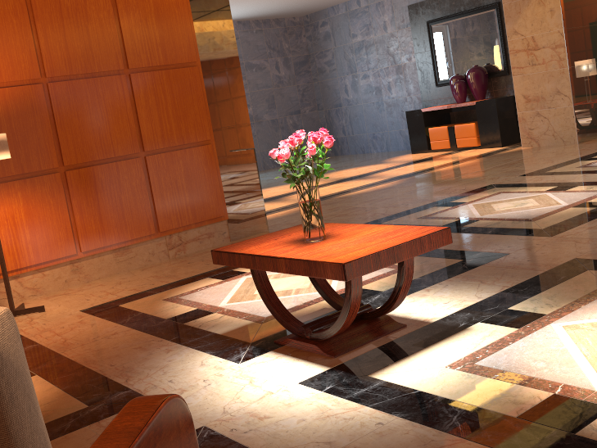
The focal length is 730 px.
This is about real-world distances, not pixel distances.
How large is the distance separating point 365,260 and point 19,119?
4160 millimetres

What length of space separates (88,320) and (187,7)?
3489 millimetres

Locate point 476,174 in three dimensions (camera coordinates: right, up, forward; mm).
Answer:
(2372, 658, 9684)

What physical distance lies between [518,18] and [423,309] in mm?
8827

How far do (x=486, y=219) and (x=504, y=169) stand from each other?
351 cm

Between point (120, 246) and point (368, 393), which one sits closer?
point (368, 393)

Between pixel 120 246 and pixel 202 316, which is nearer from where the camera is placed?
pixel 202 316

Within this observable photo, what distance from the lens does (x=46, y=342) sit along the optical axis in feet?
15.9

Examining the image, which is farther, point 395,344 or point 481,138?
point 481,138

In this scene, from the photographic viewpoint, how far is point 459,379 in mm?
3119

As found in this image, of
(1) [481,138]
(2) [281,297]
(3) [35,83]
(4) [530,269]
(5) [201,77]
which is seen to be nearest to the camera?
(4) [530,269]

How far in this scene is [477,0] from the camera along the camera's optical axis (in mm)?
13380

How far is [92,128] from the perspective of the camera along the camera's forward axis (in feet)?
21.8

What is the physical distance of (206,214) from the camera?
7401 millimetres

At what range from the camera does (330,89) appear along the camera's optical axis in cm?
1723

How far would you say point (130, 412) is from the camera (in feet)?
5.69

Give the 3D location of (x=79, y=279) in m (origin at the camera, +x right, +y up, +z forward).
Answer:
(-2.01, -0.51, 6.67)

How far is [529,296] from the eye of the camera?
13.4 feet

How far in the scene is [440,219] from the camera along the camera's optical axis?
6.87m

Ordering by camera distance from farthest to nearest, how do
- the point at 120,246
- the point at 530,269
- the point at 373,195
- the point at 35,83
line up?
the point at 373,195 → the point at 120,246 → the point at 35,83 → the point at 530,269

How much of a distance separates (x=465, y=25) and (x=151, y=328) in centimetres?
1081

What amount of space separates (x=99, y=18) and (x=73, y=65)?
524mm

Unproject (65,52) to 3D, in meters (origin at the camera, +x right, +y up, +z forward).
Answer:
(-2.10, 1.55, 6.48)
